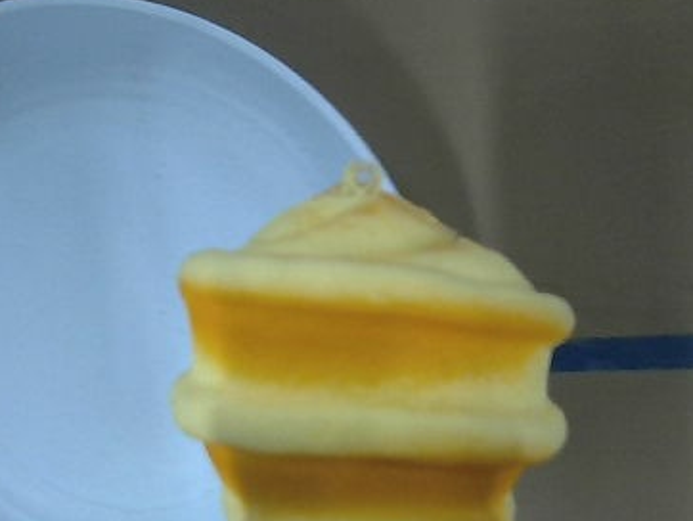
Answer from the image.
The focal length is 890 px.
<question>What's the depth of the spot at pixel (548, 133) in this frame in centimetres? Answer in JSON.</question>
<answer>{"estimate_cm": 25.2}</answer>
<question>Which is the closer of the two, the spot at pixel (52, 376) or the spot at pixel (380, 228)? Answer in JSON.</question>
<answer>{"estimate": "spot at pixel (380, 228)"}</answer>
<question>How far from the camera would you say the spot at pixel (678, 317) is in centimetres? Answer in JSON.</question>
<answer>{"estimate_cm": 25.7}</answer>
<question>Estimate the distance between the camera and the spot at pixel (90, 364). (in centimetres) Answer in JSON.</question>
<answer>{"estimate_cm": 27.9}</answer>
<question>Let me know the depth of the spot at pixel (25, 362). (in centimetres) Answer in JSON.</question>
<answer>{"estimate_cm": 28.2}</answer>
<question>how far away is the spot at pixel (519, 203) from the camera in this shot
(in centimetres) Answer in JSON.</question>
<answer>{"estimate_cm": 25.6}</answer>
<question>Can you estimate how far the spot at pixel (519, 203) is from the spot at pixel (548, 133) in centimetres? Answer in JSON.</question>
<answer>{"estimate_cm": 2.1}</answer>
